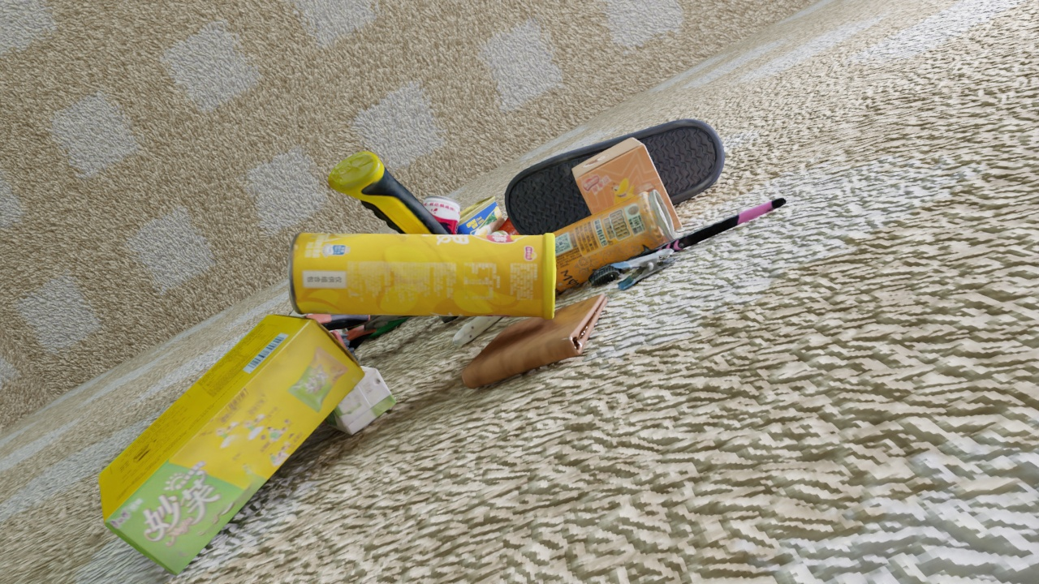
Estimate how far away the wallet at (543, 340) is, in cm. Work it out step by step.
Edges: (464, 383), (605, 295)
Real size across the view ≈ 13.8 cm
Apparent size = √((605 - 464)² + (383 - 295)²) = 166 px
Focal length ≈ 740 px
Distance from the camera = focal length × real size / apparent size = 740 × 13.8 / 166 = 61.5 cm
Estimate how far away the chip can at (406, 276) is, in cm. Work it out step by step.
Edges: (289, 276), (555, 276)
Real size across the view ≈ 21.9 cm
Apparent size = 555 - 289 = 266 px
Distance from the camera = focal length × real size / apparent size = 740 × 21.9 / 266 = 60.9 cm
